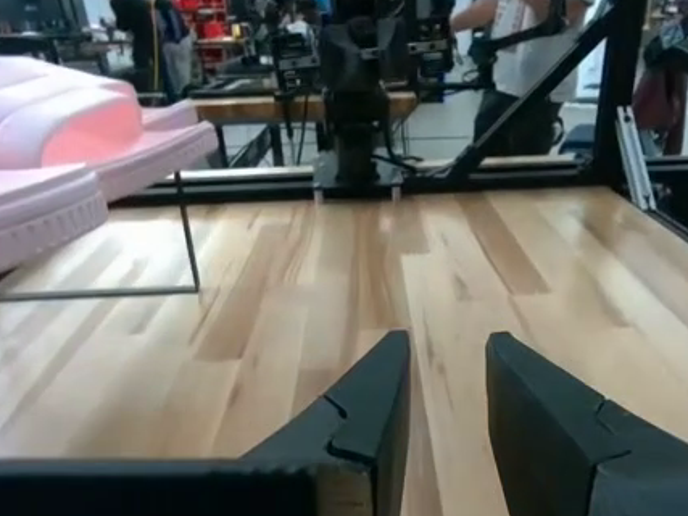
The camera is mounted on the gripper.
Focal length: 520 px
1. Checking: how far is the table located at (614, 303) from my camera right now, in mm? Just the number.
439
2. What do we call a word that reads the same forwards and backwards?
A palindrome
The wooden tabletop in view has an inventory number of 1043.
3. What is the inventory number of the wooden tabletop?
1043
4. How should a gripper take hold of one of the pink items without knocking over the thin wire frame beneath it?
Grip it gently by the thick sole and lift it straight up, clear of the wire.
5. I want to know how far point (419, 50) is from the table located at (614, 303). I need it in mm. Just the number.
318
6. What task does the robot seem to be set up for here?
Handling or racking footwear
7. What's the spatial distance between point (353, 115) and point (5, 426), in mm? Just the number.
531
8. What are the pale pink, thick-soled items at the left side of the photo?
Slide sandals
